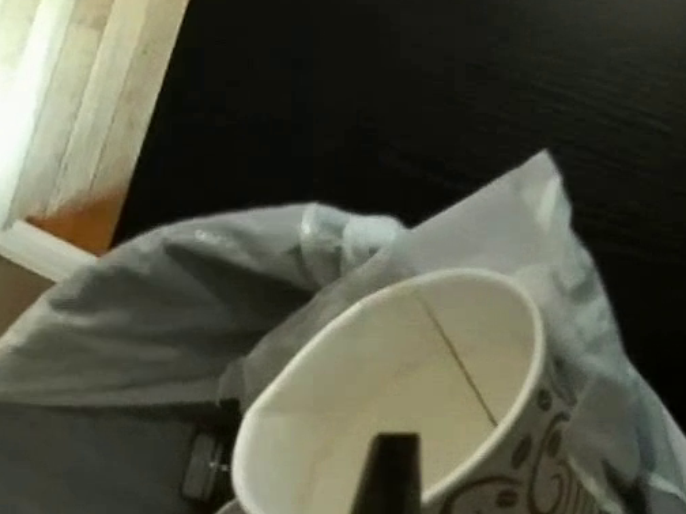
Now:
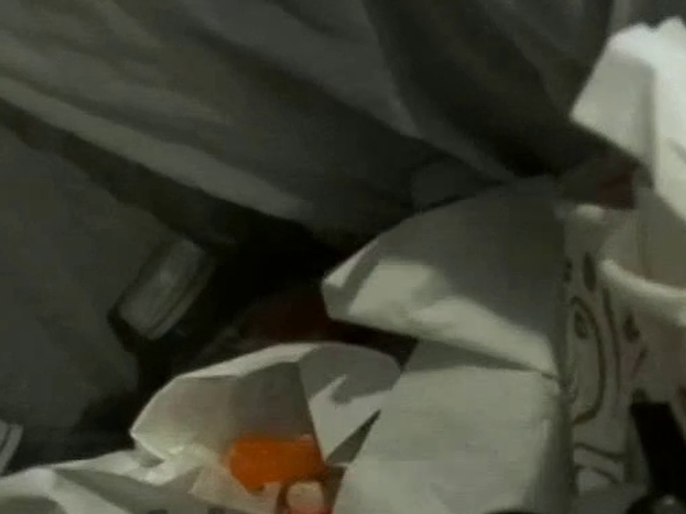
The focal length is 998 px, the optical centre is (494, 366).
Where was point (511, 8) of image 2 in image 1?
[273, 280]
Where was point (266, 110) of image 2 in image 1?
[204, 353]
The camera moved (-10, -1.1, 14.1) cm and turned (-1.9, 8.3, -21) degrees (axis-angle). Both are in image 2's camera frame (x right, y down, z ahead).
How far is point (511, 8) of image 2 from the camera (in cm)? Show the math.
Match in image 1: (273, 280)
Lens distortion: small
Corrected for the turn = (273, 280) rotated by (1.9, -8.3, 21) degrees = (172, 139)
Parallax in x = 172 - 511 = -339 px
Pixels from centre = 172 - 494 = -322 px
Depth = (focal length * move right - pixels from centre * move ahead) / parallax = (998 * (-10) - (-322) * 14.1) / (-339) = (-9980 - (-4540.2)) / (-339) = -5439.8 / (-339) = 16.0 cm
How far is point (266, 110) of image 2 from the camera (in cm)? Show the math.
Match in image 1: (204, 353)
Lens distortion: small
Corrected for the turn = (204, 353) rotated by (1.9, -8.3, 21) degrees = (73, 183)
Parallax in x = 73 - 266 = -193 px
Pixels from centre = 73 - 494 = -421 px
Depth = (focal length * move right - pixels from centre * move ahead) / parallax = (998 * (-10) - (-421) * 14.1) / (-193) = (-9980 - (-5936.1)) / (-193) = -4043.9 / (-193) = 21.0 cm
